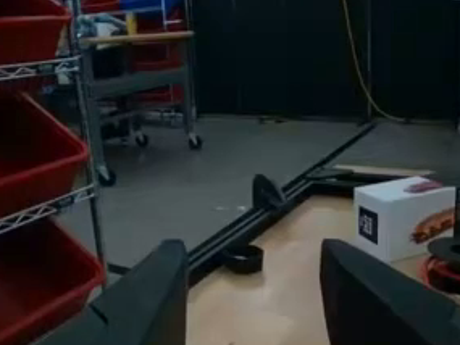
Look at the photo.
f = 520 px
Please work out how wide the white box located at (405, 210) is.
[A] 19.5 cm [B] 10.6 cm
B
